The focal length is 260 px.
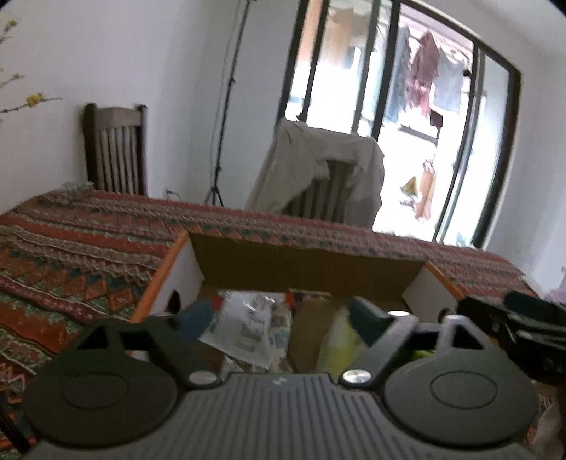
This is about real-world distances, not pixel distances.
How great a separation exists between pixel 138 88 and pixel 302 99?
123.2cm

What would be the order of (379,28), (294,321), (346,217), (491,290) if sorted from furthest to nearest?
(379,28) > (346,217) > (491,290) > (294,321)

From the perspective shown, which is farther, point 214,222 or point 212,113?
point 212,113

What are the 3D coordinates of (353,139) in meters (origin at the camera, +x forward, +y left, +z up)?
(1.050, -0.309, 0.411)

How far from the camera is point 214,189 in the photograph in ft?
5.477

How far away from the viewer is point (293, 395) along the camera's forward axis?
5.3 centimetres

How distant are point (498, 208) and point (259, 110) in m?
2.511

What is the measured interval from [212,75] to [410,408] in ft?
6.338

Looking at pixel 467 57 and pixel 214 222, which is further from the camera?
pixel 467 57

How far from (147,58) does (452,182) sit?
245.5 centimetres

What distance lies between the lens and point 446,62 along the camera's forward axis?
2116 mm

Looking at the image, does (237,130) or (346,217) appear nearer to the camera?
(346,217)

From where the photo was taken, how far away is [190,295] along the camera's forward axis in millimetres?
270

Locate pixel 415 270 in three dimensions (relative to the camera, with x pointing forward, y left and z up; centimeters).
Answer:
(34.1, -19.0, -4.9)

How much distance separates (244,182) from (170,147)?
1.974 ft

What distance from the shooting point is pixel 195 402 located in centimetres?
4.8

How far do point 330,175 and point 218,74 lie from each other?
113.5cm

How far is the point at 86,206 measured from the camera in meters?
0.460

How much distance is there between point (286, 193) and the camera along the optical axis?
1.114 metres

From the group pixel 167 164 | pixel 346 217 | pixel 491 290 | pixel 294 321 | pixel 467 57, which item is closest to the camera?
pixel 294 321

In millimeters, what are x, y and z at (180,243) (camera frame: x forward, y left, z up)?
(263, 106, -9)

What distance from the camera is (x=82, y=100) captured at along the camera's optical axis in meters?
0.526

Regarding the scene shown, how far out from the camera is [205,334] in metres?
0.184
